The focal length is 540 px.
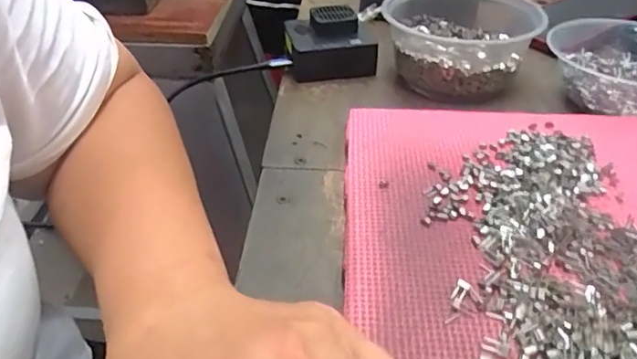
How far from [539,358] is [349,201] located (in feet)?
0.455

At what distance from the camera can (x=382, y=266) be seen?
0.299m

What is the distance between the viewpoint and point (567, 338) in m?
0.257

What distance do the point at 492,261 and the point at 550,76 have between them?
0.847ft

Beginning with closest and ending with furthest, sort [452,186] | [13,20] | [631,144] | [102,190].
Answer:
[13,20] → [102,190] → [452,186] → [631,144]

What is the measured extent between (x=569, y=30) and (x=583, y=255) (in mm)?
266

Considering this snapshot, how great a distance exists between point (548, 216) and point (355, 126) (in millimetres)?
151

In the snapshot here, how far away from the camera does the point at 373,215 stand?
33.1 centimetres

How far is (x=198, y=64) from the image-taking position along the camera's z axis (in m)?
0.687

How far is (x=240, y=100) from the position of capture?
0.941 metres

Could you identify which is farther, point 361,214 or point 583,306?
point 361,214

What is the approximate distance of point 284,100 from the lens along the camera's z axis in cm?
47.1

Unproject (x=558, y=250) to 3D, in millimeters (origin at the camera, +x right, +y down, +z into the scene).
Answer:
(132, 39, 304)

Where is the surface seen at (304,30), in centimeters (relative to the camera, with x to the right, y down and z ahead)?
(-1.3, -14.0, 50.2)

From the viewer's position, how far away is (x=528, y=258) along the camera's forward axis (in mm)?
299

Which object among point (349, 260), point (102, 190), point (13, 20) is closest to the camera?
point (13, 20)

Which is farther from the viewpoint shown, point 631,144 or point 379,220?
point 631,144

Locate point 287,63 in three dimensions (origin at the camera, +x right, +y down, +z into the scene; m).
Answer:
(-0.028, -0.108, 0.500)

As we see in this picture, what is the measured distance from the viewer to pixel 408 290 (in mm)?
285

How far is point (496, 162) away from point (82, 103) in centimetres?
26.1

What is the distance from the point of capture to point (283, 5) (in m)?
1.096

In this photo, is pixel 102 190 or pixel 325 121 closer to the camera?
pixel 102 190

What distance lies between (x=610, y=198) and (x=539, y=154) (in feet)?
0.162
